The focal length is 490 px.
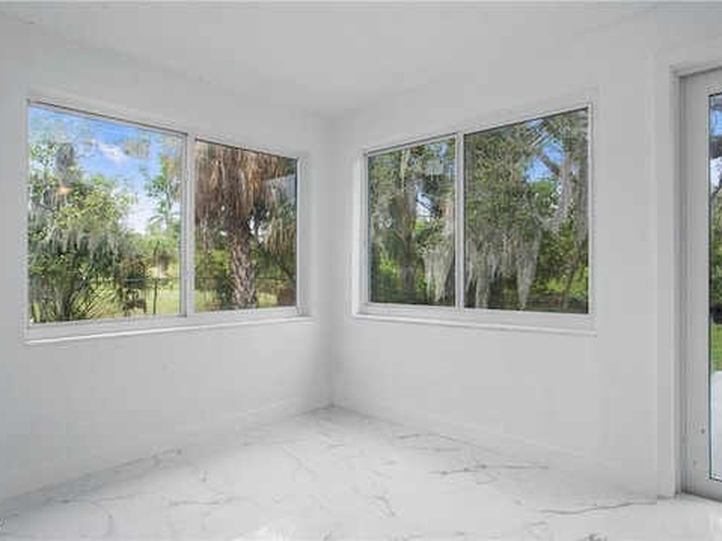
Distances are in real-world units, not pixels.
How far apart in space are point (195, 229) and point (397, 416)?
6.61 feet

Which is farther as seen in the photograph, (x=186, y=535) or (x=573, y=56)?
(x=573, y=56)

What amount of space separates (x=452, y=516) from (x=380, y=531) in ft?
1.19

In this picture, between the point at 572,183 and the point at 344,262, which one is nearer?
the point at 572,183

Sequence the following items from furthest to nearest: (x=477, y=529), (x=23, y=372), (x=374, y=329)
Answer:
1. (x=374, y=329)
2. (x=23, y=372)
3. (x=477, y=529)

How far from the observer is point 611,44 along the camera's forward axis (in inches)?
102

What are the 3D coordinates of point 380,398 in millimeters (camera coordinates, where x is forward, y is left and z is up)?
(3863, -160, -1005)

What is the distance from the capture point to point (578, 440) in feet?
8.95

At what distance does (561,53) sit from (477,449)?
2482 millimetres

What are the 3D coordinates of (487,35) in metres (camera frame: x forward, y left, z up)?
(2.74, -0.72, 1.33)

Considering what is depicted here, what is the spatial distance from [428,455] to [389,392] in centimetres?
79

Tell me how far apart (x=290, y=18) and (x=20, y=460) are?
2701 millimetres

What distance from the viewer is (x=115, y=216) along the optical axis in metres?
3.22

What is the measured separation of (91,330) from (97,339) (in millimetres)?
130

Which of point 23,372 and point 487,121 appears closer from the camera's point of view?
point 23,372

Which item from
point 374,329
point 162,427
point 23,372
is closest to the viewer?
point 23,372

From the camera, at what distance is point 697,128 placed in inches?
94.1

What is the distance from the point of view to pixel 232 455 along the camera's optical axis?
10.3 ft

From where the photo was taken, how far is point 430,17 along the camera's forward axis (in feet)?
8.39

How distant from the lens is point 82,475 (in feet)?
9.45

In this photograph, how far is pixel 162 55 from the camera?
306cm

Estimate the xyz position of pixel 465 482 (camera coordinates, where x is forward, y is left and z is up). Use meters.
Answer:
(2.66, -0.57, -1.16)

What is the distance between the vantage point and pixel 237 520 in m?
2.33
